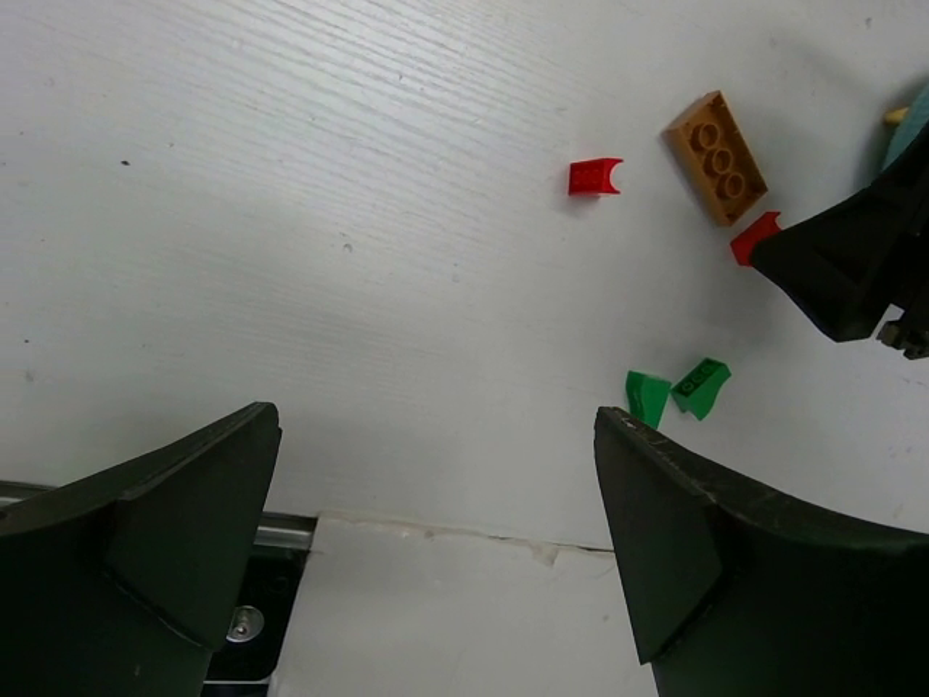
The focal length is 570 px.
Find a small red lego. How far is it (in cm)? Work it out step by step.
Pixel: (749, 235)
Endpoints: (736, 258), (778, 216)
Apparent size = √((778 - 736)² + (258 - 216)²) = 59 px
Actual size ≈ 3.4 cm
Depth = focal length × actual size / apparent size = 570 × 3.4 / 59 = 32.8 cm
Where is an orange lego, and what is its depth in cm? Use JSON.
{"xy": [707, 144], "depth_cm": 30.0}
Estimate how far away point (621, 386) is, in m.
0.327
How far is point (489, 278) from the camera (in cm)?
28.5
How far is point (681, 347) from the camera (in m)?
0.334
